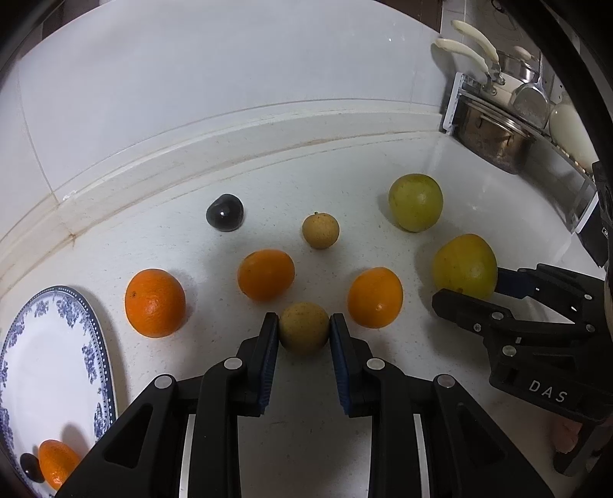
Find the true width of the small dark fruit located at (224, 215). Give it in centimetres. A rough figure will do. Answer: Approximately 3 centimeters.
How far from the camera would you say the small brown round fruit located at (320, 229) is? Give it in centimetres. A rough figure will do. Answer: Approximately 16 centimeters.
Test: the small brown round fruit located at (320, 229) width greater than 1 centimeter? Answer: Yep.
